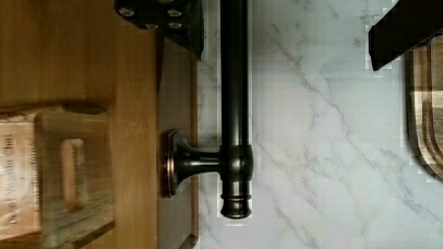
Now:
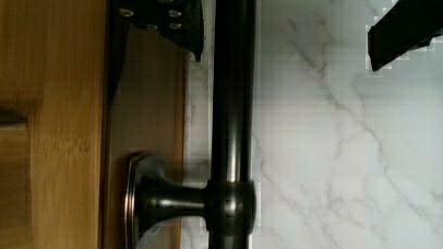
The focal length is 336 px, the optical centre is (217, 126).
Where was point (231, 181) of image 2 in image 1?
[236, 145]
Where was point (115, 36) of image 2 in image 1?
[158, 52]
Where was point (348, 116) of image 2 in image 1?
[319, 97]
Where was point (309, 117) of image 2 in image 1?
[290, 99]
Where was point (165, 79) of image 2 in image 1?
[183, 76]
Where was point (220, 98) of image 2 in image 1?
[227, 89]
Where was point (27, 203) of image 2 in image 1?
[110, 163]
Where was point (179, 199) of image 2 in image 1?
[201, 160]
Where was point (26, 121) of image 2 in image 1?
[106, 110]
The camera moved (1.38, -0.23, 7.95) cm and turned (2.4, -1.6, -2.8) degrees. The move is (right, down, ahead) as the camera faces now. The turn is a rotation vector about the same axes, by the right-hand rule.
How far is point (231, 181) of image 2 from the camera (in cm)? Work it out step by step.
In image 1: (236, 145)
Lens distortion: small
Corrected for the turn = (236, 145) rotated by (-2.4, 1.6, 2.8) degrees = (244, 160)
Parallax in y = 160 − 181 = -21 px
Pixels from centre = 160 − 126 = 34 px
Depth = (focal length × move down − pixels from centre × move ahead) ÷ parallax = (336 × (-0.23) − 34 × 7.95) ÷ (-21) = (-77.28 − 270.3) ÷ (-21) = -347.58 ÷ (-21) = 16.6 cm
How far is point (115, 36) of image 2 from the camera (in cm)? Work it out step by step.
In image 1: (158, 52)
Lens distortion: small
Corrected for the turn = (158, 52) rotated by (-2.4, 1.6, 2.8) degrees = (171, 64)
Parallax in x = 171 − 115 = 56 px
Pixels from centre = 171 − 217 = -46 px
Depth = (focal length × move right − pixels from centre × move ahead) ÷ parallax = (336 × 1.38 − (-46) × 7.95) ÷ 56 = (463.68 − (-365.7)) ÷ 56 = 829.38 ÷ 56 = 14.8 cm
